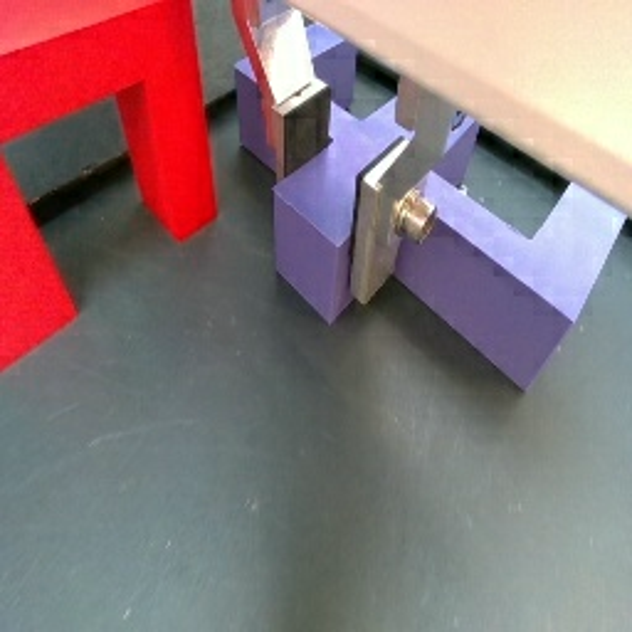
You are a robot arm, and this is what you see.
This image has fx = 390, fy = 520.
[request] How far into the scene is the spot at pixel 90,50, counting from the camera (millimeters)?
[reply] 106 mm
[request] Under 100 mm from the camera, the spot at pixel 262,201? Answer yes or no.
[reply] no
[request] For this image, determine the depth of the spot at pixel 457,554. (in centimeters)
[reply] 10.7 cm
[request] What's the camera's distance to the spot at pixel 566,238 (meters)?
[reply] 0.130 m
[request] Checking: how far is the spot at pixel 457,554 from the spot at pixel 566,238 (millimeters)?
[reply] 87 mm
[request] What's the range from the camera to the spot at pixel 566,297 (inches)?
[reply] 4.6 in
